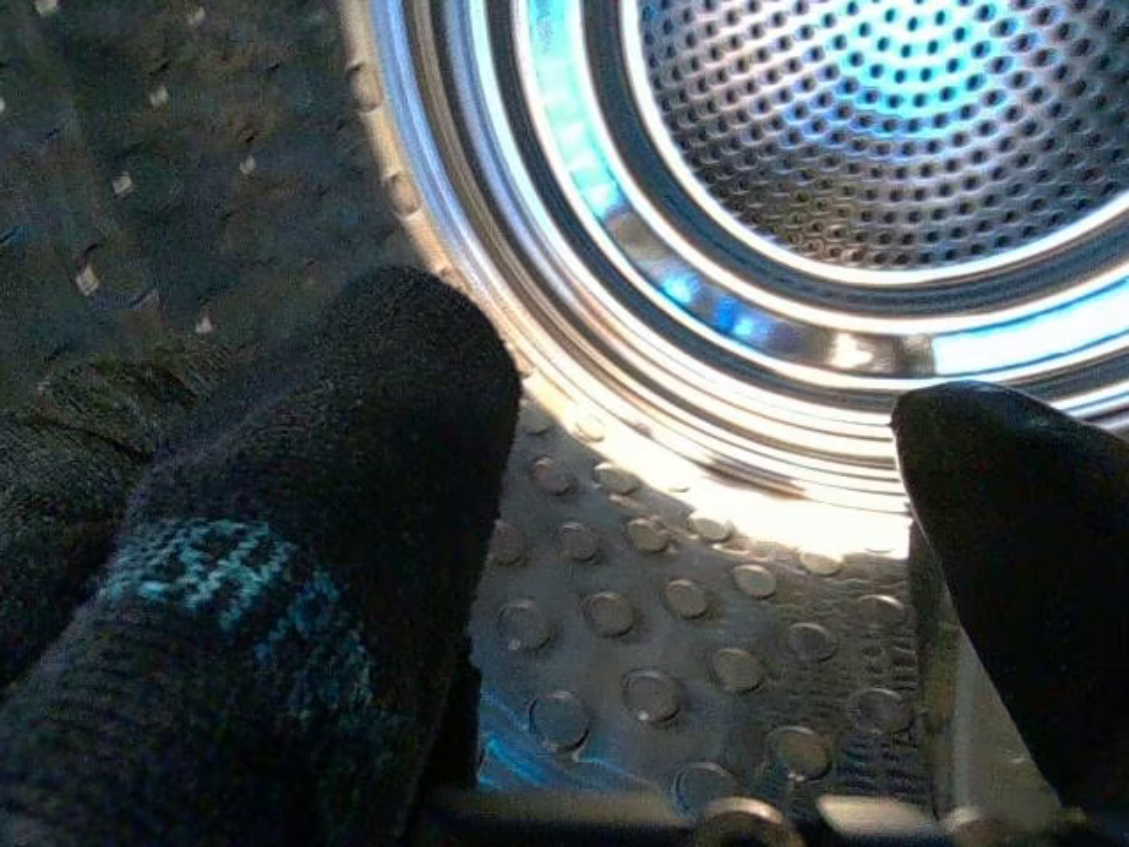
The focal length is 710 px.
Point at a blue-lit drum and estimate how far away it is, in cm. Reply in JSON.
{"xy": [845, 142], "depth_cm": 42.8}
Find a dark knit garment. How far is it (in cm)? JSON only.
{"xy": [265, 620], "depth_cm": 5.6}
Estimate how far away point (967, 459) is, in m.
0.089
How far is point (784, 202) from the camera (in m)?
0.448
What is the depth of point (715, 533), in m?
0.396
